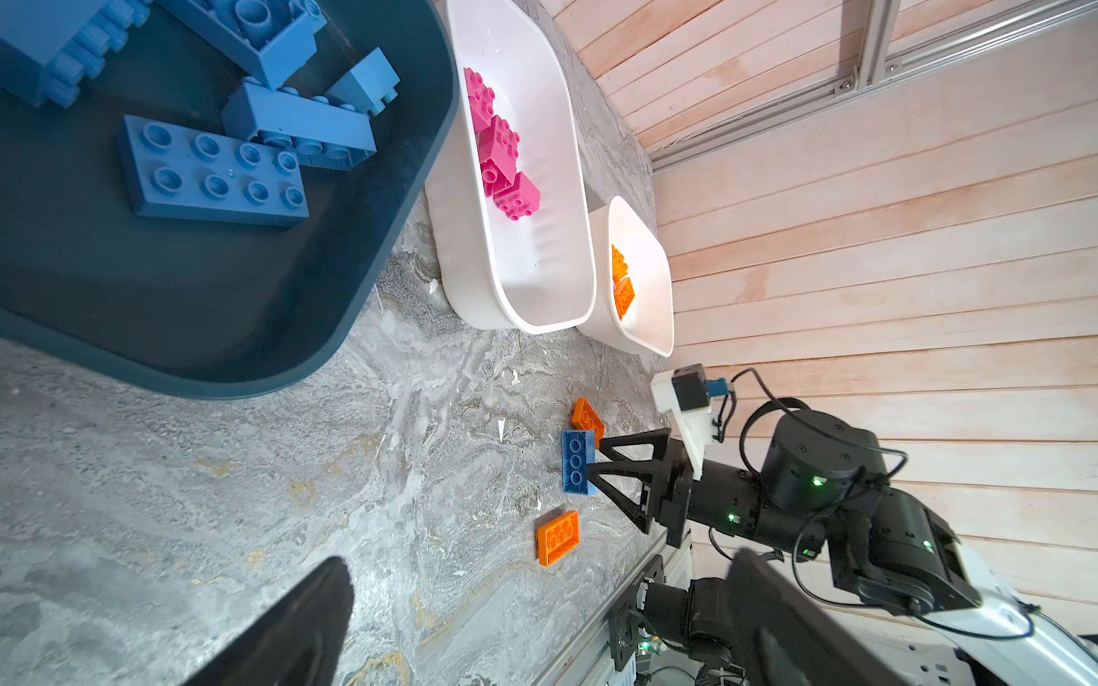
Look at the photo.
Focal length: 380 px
Is the blue lego @ (196, 175) farther from the camera than the white container @ (653, 322), or is it the other way around?
the white container
check: width of the blue lego @ (196, 175) < 2 centimeters? Return a boolean.
false
how far away is the blue lego @ (196, 175) from the white container @ (653, 322)
Use cm.
56.2 centimeters
